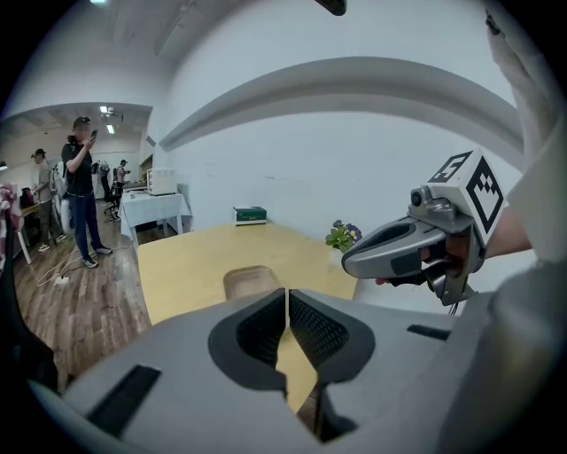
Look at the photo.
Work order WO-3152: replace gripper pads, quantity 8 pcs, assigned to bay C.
Prompt: I need the actual distance from the spot at (x=332, y=288) to the tray at (x=252, y=280), not the on-screen one.
Response: About 20.8cm

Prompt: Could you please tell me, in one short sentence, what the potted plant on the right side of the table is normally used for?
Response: It is normally used as decoration to brighten up a room.

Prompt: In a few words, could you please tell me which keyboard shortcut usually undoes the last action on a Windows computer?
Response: Ctrl + Z

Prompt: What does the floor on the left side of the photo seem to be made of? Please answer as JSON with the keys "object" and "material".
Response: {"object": "floor", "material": "wood or wood-look planks"}

Prompt: With the tray at (x=252, y=280) as zero, what's the depth of the spot at (x=283, y=166)?
Response: About 33.8cm

Prompt: Is distance camera to the spot at (x=243, y=198) smaller than 40cm? Write 1 for yes and 0 for no.
Response: 0

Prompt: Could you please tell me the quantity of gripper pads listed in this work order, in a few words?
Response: 8 pcs

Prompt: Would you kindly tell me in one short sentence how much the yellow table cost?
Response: I'm sorry, but the photo doesn't show what the table cost.

